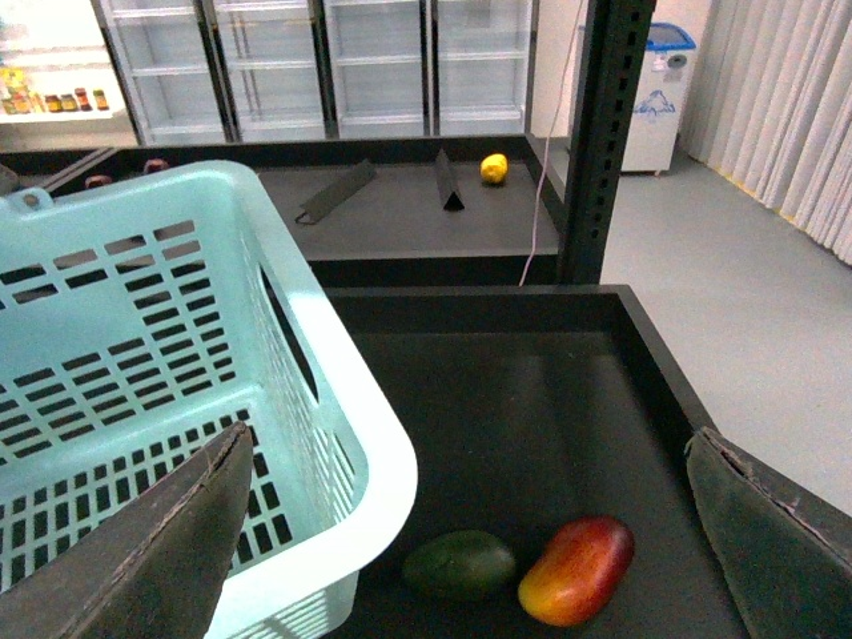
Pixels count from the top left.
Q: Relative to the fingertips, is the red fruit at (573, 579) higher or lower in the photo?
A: In the photo, the red fruit at (573, 579) appears lower than the fingertips.
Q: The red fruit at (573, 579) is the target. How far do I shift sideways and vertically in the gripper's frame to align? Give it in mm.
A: It's 115 millimetres right and 338 millimetres down.
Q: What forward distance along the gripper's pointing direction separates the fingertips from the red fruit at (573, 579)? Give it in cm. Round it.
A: About 20 centimetres, forward only.
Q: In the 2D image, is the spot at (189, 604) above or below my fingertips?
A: The spot at (189, 604) appears below the fingertips in the 2D image.
